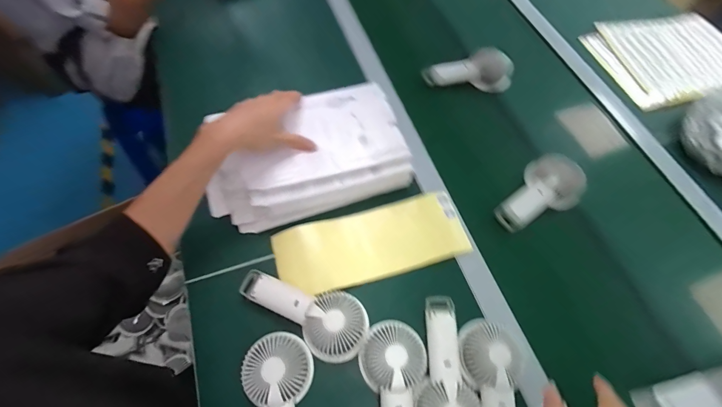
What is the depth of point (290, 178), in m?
0.508
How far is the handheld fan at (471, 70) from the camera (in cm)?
71.5
